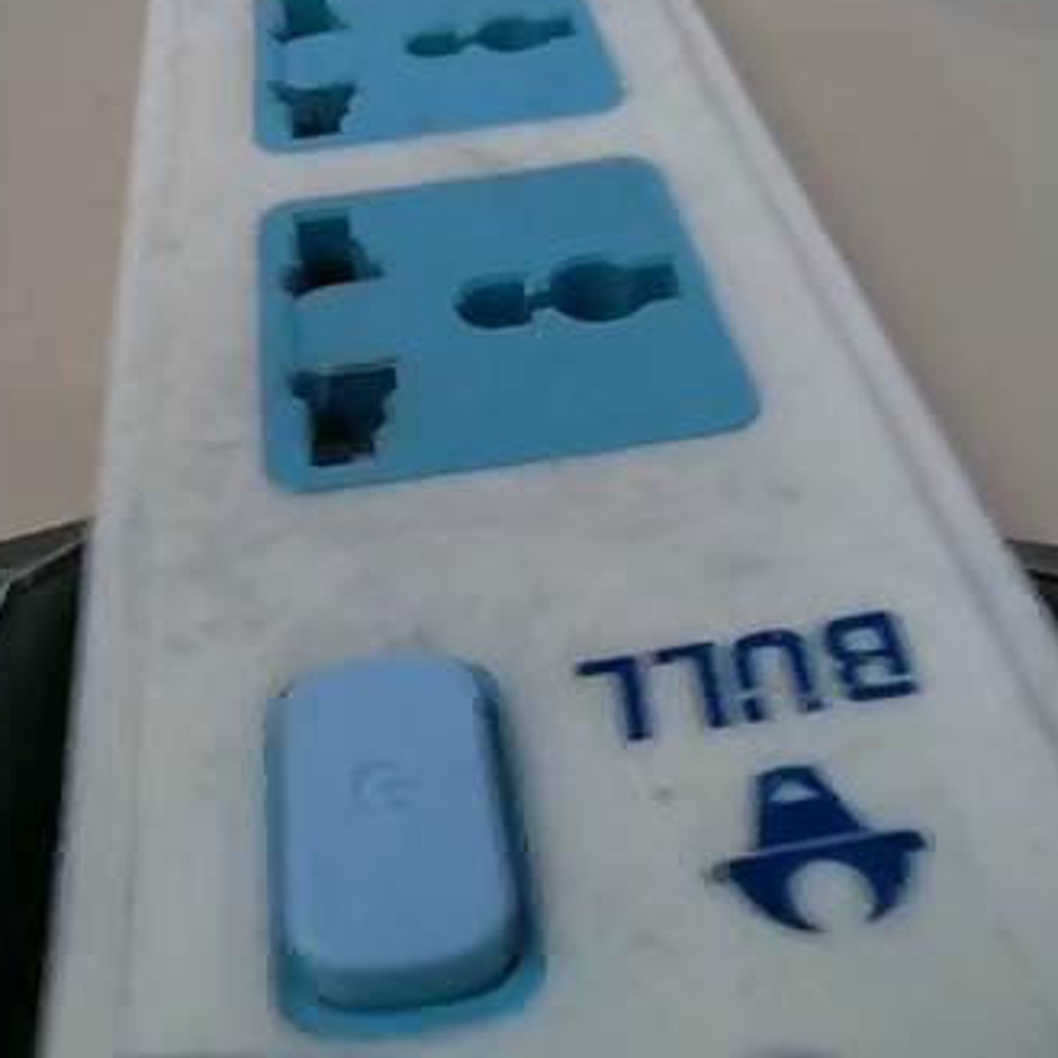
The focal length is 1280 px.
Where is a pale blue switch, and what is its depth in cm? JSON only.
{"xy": [397, 889], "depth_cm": 6.2}
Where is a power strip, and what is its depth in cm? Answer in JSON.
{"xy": [590, 721], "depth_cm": 6.9}
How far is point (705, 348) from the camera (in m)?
0.086
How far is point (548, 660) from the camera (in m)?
0.071
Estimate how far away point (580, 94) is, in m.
0.110
